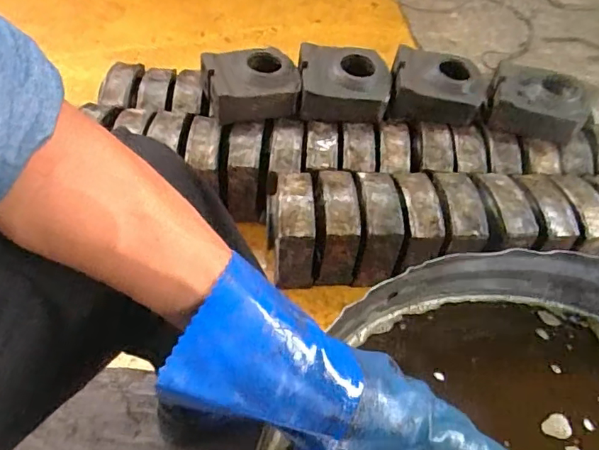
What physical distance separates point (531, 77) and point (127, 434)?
1054mm

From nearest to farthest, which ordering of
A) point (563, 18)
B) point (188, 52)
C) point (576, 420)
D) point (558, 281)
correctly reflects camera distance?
point (576, 420), point (558, 281), point (188, 52), point (563, 18)

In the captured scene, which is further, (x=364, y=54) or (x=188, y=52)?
(x=188, y=52)

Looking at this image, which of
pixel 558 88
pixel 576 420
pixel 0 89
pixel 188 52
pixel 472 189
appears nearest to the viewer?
pixel 0 89

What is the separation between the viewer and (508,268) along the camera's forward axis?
1.837 feet

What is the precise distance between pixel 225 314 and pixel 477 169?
840 mm

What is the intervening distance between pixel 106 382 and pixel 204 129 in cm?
51.5

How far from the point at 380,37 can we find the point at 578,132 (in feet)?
2.76

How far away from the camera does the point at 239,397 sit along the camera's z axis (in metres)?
0.31

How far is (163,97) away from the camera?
1.17 meters

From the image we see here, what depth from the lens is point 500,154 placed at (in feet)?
3.50

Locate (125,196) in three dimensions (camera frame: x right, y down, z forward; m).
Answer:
(-0.111, -0.018, 0.323)

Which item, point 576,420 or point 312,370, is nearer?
point 312,370

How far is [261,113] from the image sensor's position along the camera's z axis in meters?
1.06

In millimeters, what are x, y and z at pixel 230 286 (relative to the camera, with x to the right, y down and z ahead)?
(-44, 39, 323)

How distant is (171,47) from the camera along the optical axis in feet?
5.48

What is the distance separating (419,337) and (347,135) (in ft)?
1.84

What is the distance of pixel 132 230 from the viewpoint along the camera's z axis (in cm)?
31.9

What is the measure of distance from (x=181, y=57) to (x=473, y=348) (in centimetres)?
143.2

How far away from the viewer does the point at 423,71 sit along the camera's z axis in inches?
42.11

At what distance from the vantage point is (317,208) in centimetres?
92.1

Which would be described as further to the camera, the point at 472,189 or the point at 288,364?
the point at 472,189

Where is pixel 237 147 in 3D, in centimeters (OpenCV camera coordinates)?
(-12.4, -15.5, 102.4)
